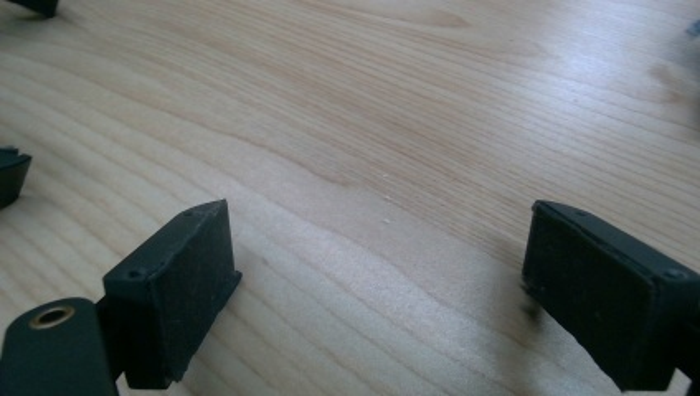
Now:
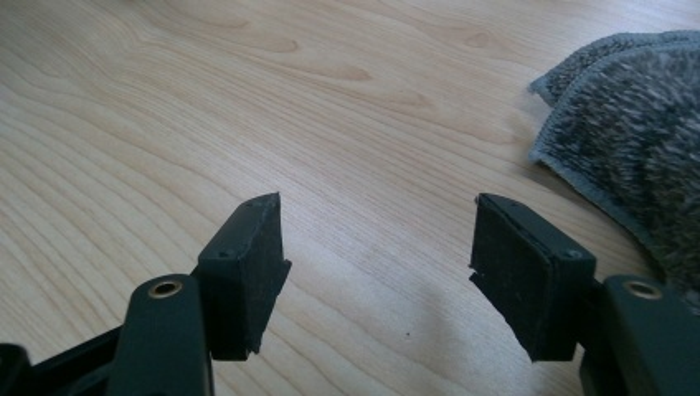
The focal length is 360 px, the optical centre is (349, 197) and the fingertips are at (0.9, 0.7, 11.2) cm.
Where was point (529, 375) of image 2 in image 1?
out of view
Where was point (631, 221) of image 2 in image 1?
out of view
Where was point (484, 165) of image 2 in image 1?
[646, 129]
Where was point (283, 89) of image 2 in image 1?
[356, 37]
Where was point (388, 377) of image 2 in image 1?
out of view
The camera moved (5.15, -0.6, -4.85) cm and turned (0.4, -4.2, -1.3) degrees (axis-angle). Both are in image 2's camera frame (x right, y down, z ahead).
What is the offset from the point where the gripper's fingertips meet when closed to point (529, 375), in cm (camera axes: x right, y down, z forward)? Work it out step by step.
Match in image 1: out of view, so can't triangulate
Depth by eye ≈ 12.3 cm
Right of the camera = (x - centre x) · depth / focal length = (529 - 349) · 12.3 / 360 = 6.2 cm
Down from the camera = (y - centre y) · depth / focal length = (375 - 197) · 12.3 / 360 = 6.1 cm
From the fingertips = (right, down, depth) - fingertips = (6.2, 6.1, 12.3) - (0.9, 0.7, 11.2) = (5.3, 5.4, 1.1) cm
If I closed now, would that point be between the fingertips? no
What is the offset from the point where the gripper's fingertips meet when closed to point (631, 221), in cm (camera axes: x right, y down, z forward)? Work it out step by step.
Match in image 1: out of view, so can't triangulate
Depth by eye ≈ 14.0 cm
Right of the camera = (x - centre x) · depth / focal length = (631 - 349) · 14.0 / 360 = 11.0 cm
Down from the camera = (y - centre y) · depth / focal length = (221 - 197) · 14.0 / 360 = 0.9 cm
From the fingertips = (right, down, depth) - fingertips = (11.0, 0.9, 14.0) - (0.9, 0.7, 11.2) = (10.1, 0.2, 2.8) cm
If I closed now, would that point be between the fingertips? no
